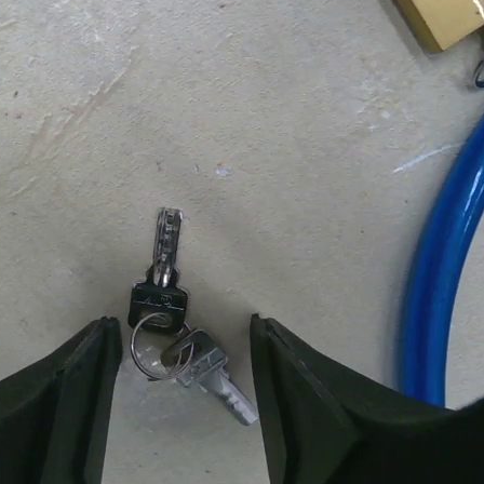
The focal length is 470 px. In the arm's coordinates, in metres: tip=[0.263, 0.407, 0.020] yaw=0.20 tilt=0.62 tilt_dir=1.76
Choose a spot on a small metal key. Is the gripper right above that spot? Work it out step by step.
Small metal key: pixel (206, 375)
Where the gripper would land: (185, 311)
Offset right in the image ~ 0.007 m
Offset up in the image ~ -0.023 m
Image right, in the arm's axes = (cos(yaw), sin(yaw)) = (cos(0.20), sin(0.20)) = (0.980, 0.199)
Image up, in the arm's axes = (-sin(yaw), cos(yaw)) = (-0.199, 0.980)
Move = offset right * image right + offset up * image up = 0.007 * (0.980, 0.199) + (-0.023) * (-0.199, 0.980) = (0.011, -0.021) m
Target = tip + move = (0.263, 0.407) + (0.011, -0.021) = (0.274, 0.386) m
Length of the move = sqrt(0.011**2 + (-0.021)**2) = 0.024 m
Lined up (within 0.02 m)? 0.024 >= 0.02, so no
